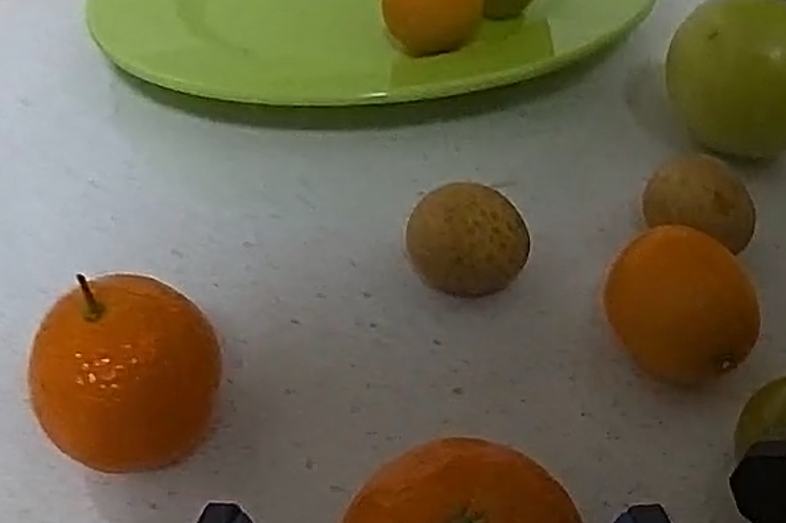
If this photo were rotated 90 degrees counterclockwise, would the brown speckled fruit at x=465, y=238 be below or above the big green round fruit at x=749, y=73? Below
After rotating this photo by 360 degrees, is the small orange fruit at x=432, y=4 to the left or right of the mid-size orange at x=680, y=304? Left
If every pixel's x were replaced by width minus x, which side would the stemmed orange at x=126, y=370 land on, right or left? Right
